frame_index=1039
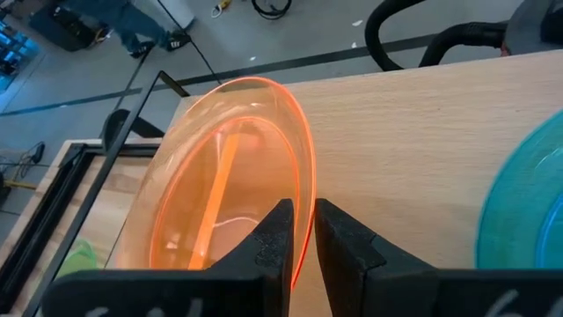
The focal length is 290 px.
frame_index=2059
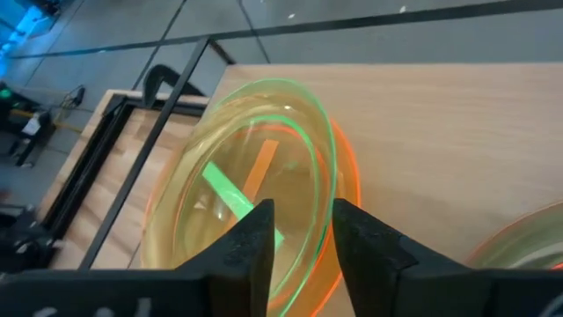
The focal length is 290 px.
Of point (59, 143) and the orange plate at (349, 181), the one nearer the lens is the orange plate at (349, 181).
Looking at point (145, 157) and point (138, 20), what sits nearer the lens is point (145, 157).
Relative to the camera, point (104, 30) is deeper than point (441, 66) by 3580 millimeters.
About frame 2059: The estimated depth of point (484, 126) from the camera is 134 millimeters.
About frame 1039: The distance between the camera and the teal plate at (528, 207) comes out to 103 millimeters.
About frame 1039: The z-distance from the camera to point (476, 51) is 1127 millimeters.
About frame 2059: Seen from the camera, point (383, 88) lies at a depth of 169 millimeters.
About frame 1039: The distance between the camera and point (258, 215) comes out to 165 millimeters.
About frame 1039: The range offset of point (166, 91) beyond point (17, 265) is 1858 millimeters.
